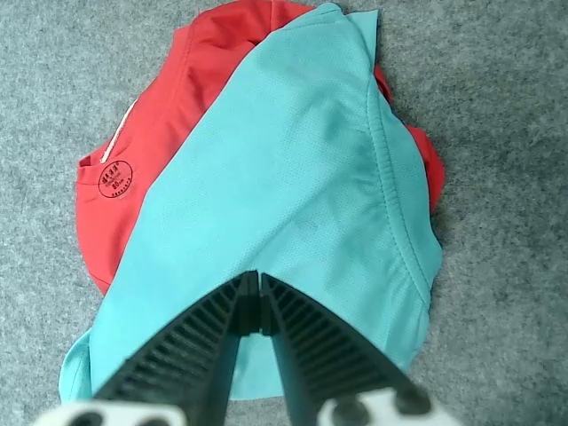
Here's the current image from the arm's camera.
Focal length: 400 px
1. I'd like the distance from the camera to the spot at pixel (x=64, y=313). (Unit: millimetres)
That's 313 mm.
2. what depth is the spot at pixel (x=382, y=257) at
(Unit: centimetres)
21.2 cm.
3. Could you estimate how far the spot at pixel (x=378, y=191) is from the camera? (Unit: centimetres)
It's about 21.0 cm away.
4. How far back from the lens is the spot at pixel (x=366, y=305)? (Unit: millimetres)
It's 212 mm away.
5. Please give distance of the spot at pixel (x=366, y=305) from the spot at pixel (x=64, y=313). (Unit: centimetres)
~23.9 cm
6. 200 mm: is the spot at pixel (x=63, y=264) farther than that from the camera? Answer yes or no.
Yes.
